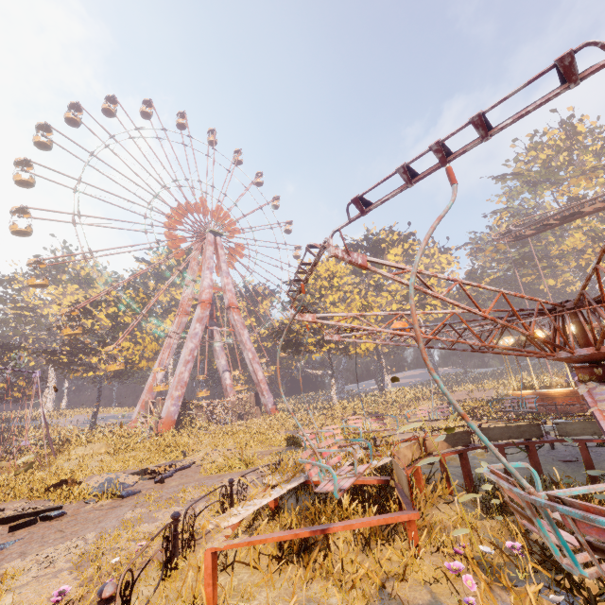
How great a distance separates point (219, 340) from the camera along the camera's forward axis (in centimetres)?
4588

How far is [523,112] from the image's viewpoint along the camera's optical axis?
2027 millimetres

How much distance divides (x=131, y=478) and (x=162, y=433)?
1598 centimetres

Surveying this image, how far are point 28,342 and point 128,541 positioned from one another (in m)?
81.8

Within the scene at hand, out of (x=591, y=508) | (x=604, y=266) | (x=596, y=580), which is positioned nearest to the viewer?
(x=591, y=508)

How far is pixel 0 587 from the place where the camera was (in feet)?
15.6

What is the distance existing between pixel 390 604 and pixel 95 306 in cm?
4669

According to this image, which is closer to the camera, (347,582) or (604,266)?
(347,582)

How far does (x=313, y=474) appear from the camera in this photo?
3504 millimetres

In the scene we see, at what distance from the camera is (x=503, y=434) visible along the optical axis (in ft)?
25.5

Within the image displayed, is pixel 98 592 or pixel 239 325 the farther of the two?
pixel 239 325

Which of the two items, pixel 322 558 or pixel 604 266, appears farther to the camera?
pixel 604 266

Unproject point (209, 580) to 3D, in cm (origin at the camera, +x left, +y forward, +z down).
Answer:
(108, 352, 324)

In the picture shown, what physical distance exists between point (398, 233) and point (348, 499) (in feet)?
175

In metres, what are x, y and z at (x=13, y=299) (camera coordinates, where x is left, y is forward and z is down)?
(61.40, 64.31, -0.70)

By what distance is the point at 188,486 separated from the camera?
898 cm

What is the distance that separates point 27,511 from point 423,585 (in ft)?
38.0

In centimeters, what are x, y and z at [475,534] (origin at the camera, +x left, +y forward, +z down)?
(-267, 468, 359)

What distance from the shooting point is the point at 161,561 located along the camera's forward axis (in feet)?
15.9

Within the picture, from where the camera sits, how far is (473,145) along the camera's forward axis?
2246 mm

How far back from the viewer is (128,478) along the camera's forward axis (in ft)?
41.0

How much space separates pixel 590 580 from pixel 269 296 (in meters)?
73.8

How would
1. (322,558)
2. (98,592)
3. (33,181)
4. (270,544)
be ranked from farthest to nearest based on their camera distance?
(33,181) → (270,544) → (322,558) → (98,592)
